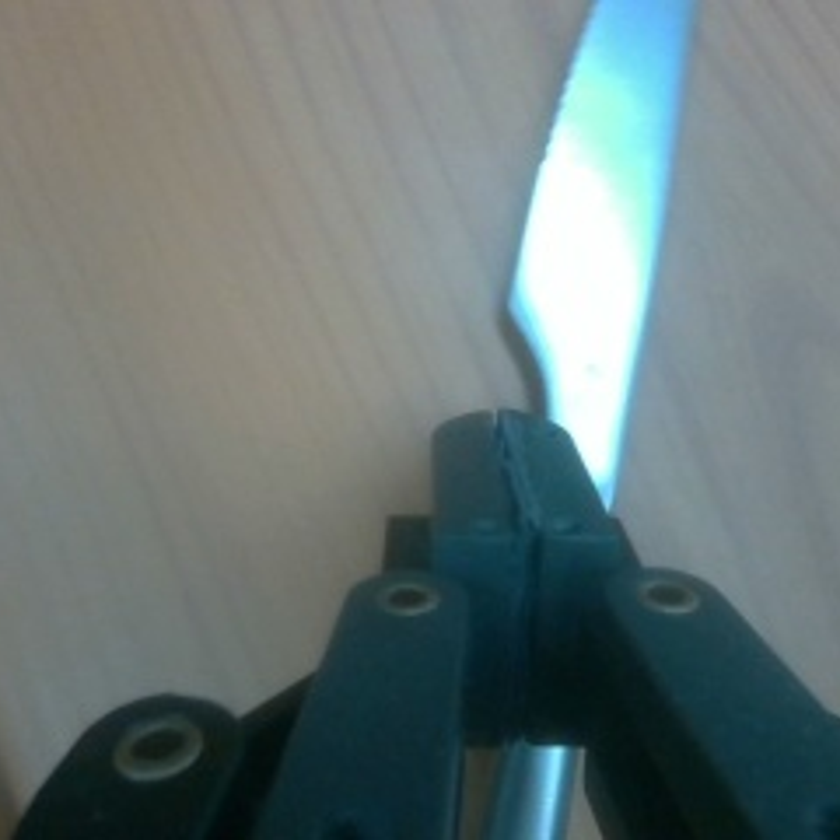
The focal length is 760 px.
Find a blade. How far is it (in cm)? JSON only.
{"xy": [593, 225], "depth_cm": 12.5}
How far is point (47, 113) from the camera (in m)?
0.123
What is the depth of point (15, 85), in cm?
12.3
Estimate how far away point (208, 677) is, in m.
0.112
